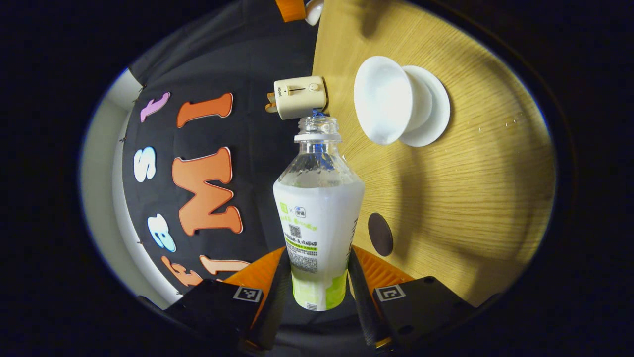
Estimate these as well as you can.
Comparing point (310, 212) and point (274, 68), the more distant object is point (274, 68).
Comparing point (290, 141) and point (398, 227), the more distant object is point (290, 141).
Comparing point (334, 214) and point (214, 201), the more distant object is point (214, 201).
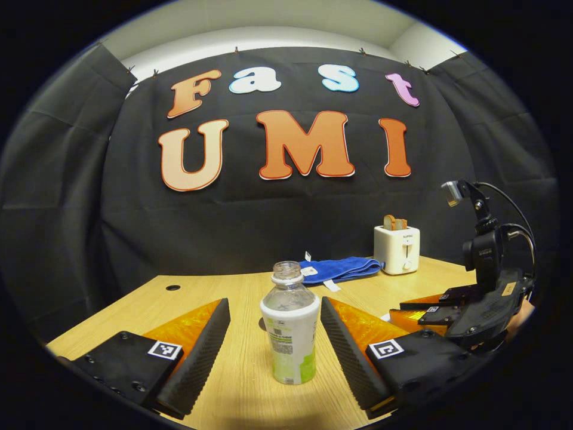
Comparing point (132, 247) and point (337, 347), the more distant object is point (132, 247).
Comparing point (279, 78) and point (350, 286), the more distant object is point (279, 78).
